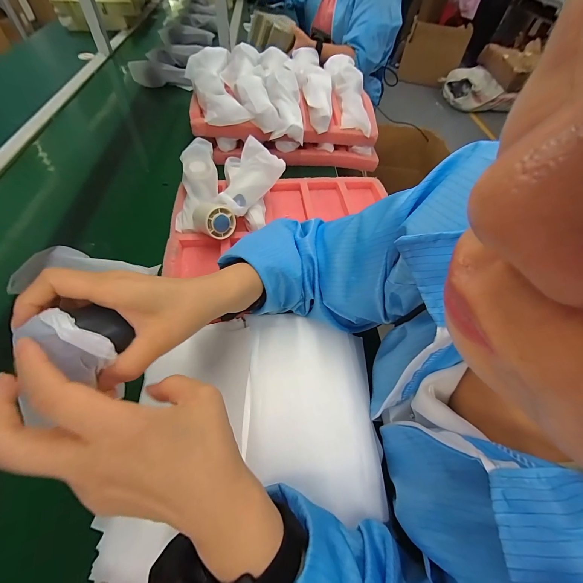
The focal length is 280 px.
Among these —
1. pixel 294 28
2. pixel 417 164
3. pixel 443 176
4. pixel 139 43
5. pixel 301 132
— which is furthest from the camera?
pixel 417 164

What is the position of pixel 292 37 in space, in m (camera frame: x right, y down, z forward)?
(0.003, -0.862, 0.949)

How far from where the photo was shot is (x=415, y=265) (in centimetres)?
19.9

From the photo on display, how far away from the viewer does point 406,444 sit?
26.4cm

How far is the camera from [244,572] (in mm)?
165

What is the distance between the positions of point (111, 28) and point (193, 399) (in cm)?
153.5

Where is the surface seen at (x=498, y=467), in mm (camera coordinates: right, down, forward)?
(114, 97, 154)

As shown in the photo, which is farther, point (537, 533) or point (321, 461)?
point (321, 461)

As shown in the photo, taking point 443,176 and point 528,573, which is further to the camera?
point 443,176

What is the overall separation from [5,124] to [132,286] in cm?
101.3

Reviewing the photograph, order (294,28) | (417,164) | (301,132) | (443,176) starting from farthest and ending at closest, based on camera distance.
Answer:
(417,164) > (294,28) > (301,132) > (443,176)

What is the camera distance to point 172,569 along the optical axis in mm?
187

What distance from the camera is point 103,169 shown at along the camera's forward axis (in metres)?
0.631

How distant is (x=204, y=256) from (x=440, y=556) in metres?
0.451

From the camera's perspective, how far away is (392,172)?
1.351 meters

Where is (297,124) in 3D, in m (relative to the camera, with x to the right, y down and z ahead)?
(0.012, -0.345, 0.579)

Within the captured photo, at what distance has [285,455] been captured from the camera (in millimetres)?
289

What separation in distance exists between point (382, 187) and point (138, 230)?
63.8 cm

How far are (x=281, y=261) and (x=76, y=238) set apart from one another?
567 millimetres

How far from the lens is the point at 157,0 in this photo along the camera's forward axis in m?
1.408

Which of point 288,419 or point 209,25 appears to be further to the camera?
point 209,25

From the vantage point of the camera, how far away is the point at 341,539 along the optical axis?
0.681 ft

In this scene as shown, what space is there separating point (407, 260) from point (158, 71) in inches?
40.01
